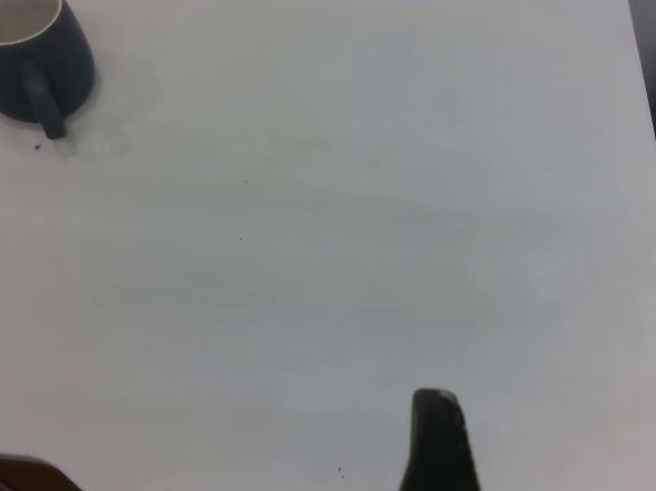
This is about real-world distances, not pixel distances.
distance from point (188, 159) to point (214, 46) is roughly 123 mm
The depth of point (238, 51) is 609 mm.
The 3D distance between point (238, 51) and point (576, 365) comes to 383 mm.
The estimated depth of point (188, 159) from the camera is 552 mm.
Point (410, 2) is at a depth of 645 mm.
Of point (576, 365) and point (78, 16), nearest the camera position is point (576, 365).
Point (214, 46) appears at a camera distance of 610 mm.
